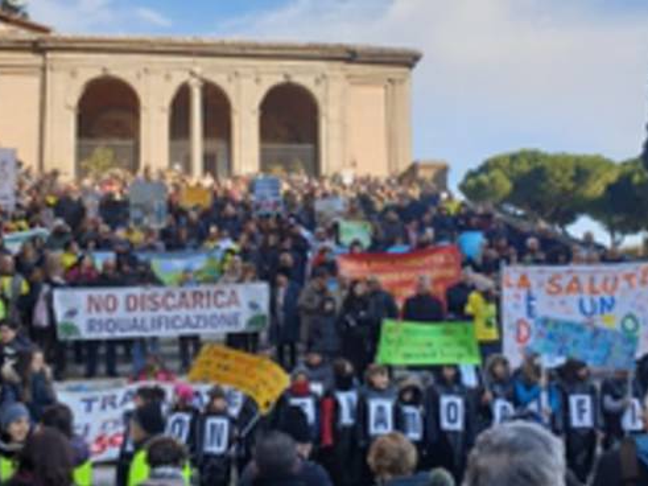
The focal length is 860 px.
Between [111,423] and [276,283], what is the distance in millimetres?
4448

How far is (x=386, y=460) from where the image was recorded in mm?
5202

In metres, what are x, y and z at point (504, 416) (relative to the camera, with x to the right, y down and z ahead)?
(1.97, 1.89, 9.42)

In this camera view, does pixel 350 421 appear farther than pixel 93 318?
No

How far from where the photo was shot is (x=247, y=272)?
42.6 ft

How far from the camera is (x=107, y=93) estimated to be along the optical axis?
41.2 meters

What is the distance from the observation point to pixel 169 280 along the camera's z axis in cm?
1532

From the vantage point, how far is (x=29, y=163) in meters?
36.5

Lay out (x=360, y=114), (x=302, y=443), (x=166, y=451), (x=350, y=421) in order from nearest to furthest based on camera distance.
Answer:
(x=166, y=451) → (x=302, y=443) → (x=350, y=421) → (x=360, y=114)

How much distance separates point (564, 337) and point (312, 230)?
11.6m

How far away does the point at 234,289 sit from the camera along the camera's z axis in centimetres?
1246

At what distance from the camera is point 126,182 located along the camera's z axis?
93.9 ft

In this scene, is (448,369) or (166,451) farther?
(448,369)

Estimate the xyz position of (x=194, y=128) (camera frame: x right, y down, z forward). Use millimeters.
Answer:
(-5789, -5111, 38145)

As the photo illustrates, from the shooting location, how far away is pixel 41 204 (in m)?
20.1

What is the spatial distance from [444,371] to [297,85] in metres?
30.2

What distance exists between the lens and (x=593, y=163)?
6535 centimetres

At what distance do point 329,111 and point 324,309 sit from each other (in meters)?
27.6

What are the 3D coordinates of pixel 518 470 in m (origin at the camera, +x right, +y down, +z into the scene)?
(0.59, 0.70, 2.65)

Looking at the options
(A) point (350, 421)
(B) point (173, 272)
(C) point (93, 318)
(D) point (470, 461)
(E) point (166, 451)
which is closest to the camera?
(D) point (470, 461)

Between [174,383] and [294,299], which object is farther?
[294,299]

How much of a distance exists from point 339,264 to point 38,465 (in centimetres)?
1023

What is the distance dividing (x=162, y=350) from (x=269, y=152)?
88.7 ft
